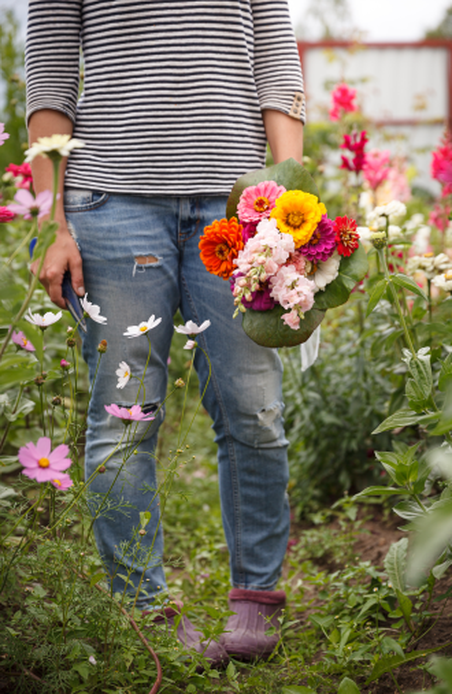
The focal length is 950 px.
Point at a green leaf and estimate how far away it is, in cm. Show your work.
Pixel: (277, 174)
Edges: (230, 193), (308, 173)
Apparent size = √((308 - 230)² + (193 - 173)²) = 81 px
Physical size ≈ 15.8 cm
Distance = focal length × physical size / apparent size = 950 × 15.8 / 81 = 185.3 cm
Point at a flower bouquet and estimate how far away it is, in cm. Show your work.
Pixel: (282, 255)
Edges: (263, 169), (302, 341)
Apparent size = √((302 - 263)² + (341 - 169)²) = 176 px
Physical size ≈ 33.7 cm
Distance = focal length × physical size / apparent size = 950 × 33.7 / 176 = 181.9 cm
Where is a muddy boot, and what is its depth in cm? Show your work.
Pixel: (189, 635)
Edges: (145, 611), (226, 664)
Apparent size = √((226 - 145)² + (664 - 611)²) = 97 px
Physical size ≈ 21.4 cm
Distance = focal length × physical size / apparent size = 950 × 21.4 / 97 = 209.6 cm
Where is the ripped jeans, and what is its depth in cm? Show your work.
Pixel: (225, 390)
Edges: (130, 197), (233, 583)
Apparent size = √((233 - 130)² + (583 - 197)²) = 400 px
Physical size ≈ 89.3 cm
Distance = focal length × physical size / apparent size = 950 × 89.3 / 400 = 212.1 cm
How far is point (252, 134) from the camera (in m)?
2.170
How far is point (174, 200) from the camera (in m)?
2.100
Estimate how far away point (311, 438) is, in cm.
293.3
